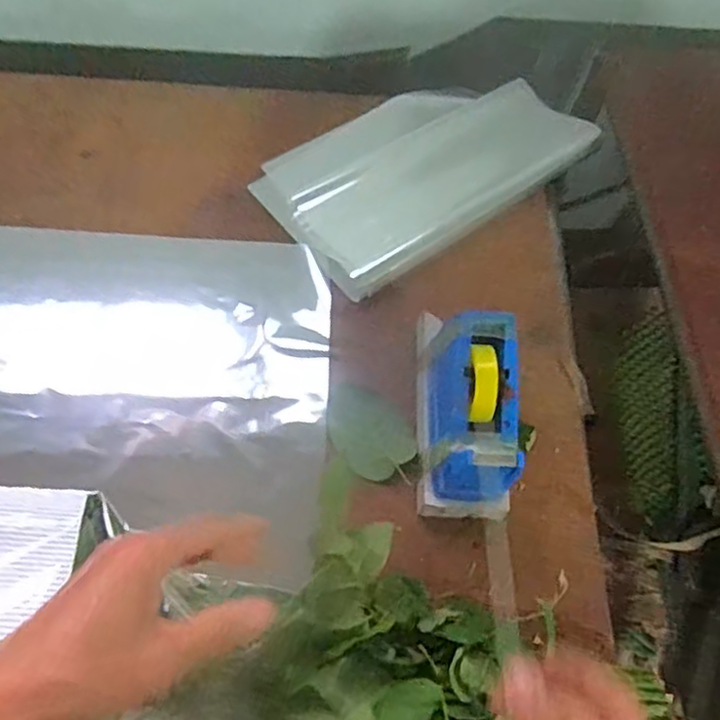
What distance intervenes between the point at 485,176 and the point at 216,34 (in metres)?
0.417

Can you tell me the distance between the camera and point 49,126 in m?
0.662

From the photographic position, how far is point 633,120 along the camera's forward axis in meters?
0.785

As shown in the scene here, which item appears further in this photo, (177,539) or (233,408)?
(233,408)

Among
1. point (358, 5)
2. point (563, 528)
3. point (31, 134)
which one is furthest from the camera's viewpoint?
point (358, 5)

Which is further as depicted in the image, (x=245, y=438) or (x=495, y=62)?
(x=495, y=62)

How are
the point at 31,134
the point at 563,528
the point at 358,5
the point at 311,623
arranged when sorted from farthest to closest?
the point at 358,5 → the point at 31,134 → the point at 563,528 → the point at 311,623

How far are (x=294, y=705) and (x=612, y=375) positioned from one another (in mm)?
775

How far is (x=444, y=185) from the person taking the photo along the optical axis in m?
0.676

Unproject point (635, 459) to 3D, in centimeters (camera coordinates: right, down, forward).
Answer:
(39.7, 14.3, 96.2)

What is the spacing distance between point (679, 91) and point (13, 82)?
72.2 cm

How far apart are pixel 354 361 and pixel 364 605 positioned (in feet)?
0.740

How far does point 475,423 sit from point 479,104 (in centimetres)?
39.4

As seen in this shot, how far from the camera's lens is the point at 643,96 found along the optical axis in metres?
0.782

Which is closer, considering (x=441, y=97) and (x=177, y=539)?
(x=177, y=539)

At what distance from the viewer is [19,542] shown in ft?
1.299

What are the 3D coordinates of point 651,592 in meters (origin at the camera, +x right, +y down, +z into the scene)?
(0.391, 0.313, 0.897)

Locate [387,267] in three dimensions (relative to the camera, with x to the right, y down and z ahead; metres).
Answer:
(0.026, -0.087, 0.628)

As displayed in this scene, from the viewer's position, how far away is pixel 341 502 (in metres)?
0.557

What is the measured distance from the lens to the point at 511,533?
55.3cm

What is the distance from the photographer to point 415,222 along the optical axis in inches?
25.87

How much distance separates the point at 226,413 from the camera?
0.573 meters

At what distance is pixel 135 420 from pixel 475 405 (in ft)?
0.935
